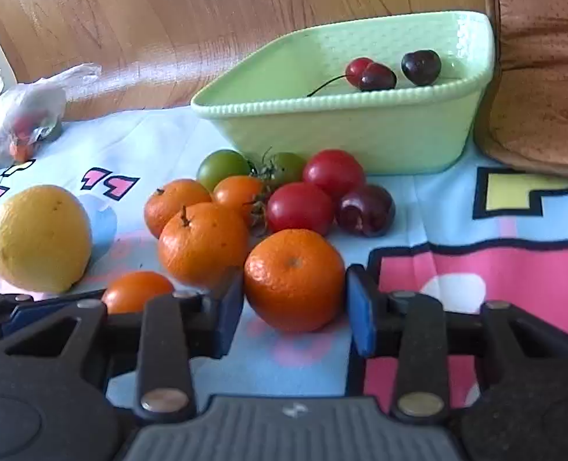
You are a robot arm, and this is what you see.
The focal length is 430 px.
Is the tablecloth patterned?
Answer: Yes, it is.
Is the tangerine at pixel (295, 279) nearer to the camera than the dark cherry at pixel (365, 209), or the other way round?
Answer: the tangerine
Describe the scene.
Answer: A black gripper with blue inner pads is around an orange citrus fruit on a colorful printed cloth. Other small fruits and tomatoes are clustered behind it, with a larger yellow fruit to the left. A light green basket with a few dark red cherries stands at the back, and a plastic bag lies at the left.
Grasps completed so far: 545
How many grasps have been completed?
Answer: 545 grasps
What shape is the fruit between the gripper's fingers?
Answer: It is round, like a slightly flattened ball.
Is the big yellow citrus at pixel (39, 238) nearer the camera than the spot at (540, 10), or is it the reverse?
Answer: the big yellow citrus at pixel (39, 238)
